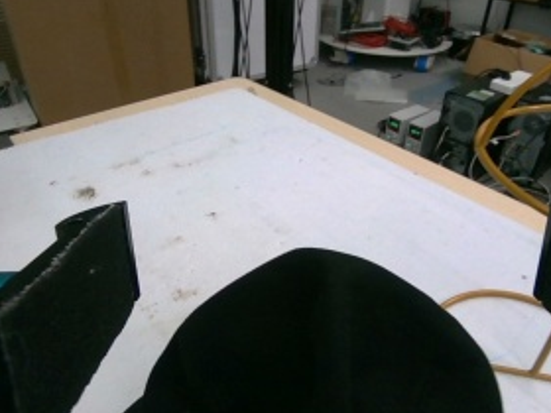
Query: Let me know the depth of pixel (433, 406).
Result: 16.6 cm
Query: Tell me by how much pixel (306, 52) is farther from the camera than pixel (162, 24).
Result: 63.7 cm
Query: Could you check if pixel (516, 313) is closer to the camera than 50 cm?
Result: yep
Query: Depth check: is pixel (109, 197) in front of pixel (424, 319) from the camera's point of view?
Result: nope
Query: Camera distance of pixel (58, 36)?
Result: 176.2 cm
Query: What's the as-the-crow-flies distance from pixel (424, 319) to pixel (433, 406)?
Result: 3.4 cm
